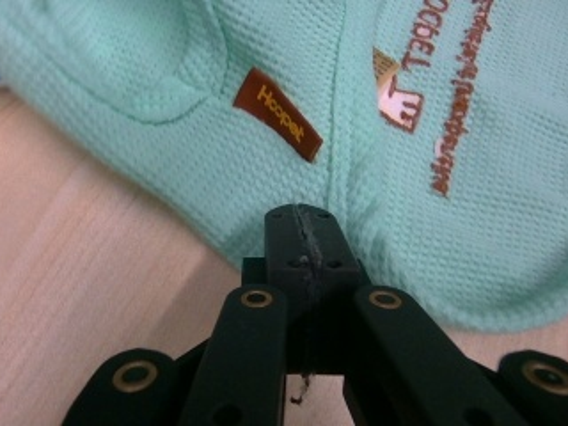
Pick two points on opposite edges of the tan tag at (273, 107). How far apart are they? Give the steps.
Physical size: about 2.5 cm
Endpoints: (242, 84), (320, 143)
Size in pixels = sqrt((320 - 242)^2 + (143 - 84)^2) = 98 px
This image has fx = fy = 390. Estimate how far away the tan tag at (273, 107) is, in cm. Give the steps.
Distance from the camera = focal length * physical size / size in pixels = 390 * 2.5 / 98 = 9.9 cm
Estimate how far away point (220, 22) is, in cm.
10.0
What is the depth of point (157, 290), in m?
0.110
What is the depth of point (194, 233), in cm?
11.0
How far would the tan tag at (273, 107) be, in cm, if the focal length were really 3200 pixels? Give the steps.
Distance from the camera = focal length * physical size / size in pixels = 3200 * 2.5 / 98 = 81.6 cm
